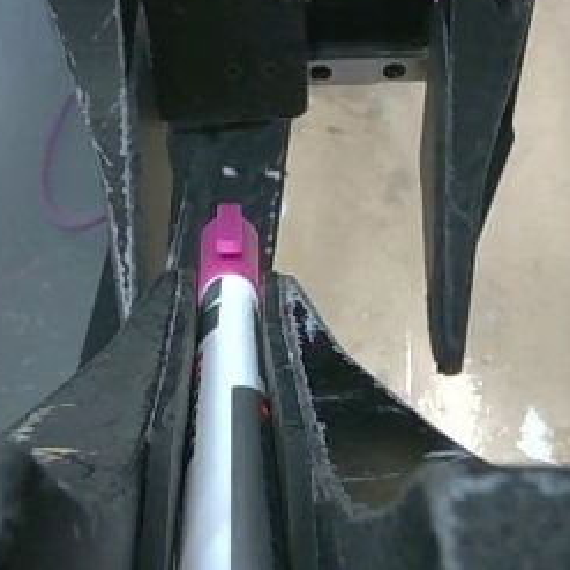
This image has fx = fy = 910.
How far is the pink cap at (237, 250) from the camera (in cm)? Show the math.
Actual size ≈ 1.0 cm
Endpoints: (201, 250), (259, 250)
Apparent size = 259 - 201 = 58 px
Depth = focal length · actual size / apparent size = 910 · 1.0 / 58 = 15.7 cm
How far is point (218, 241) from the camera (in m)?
0.161
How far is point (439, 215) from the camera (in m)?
0.194
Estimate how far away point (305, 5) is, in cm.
20.8
